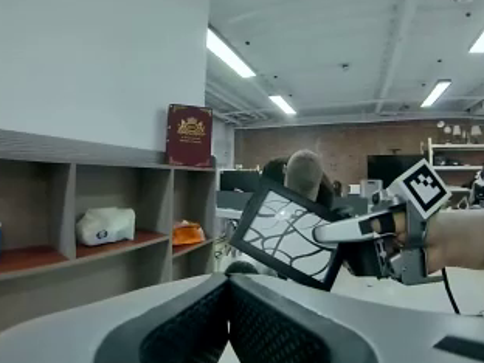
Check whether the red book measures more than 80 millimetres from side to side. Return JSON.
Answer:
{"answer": true}
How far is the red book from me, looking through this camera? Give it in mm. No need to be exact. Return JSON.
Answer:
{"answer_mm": 834}
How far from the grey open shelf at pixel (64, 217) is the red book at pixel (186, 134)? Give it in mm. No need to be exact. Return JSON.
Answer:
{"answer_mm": 497}
